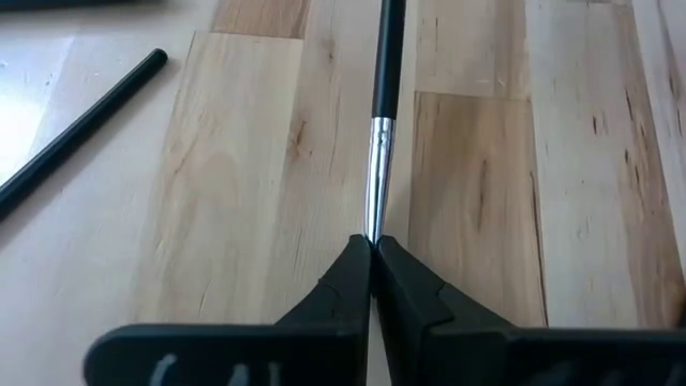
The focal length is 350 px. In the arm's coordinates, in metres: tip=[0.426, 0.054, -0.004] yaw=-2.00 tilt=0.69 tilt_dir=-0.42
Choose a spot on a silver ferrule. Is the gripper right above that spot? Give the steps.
Silver ferrule: pixel (374, 220)
Spot straight below the gripper: (377, 256)
Error right in the image ≈ -0.002 m
Error up in the image ≈ 0.005 m
Image right, in the arm's axes = (cos(yaw), sin(yaw)) = (cos(-2.00), sin(-2.00)) = (-0.416, -0.909)
Image up, in the arm's axes = (-sin(yaw), cos(yaw)) = (0.909, -0.416)
Move = error right * image right + error up * image up = -0.002 * (-0.416, -0.909) + 0.005 * (0.909, -0.416) = (0.005, 0.000) m
New position = tip + move = (0.426, 0.054) + (0.005, 0.000) = (0.431, 0.054) m
Distance to move = sqrt(0.005^2 + 0.000^2) = 0.005 m
Lined up (within 0.02 m)? 0.005 < 0.02, so yes
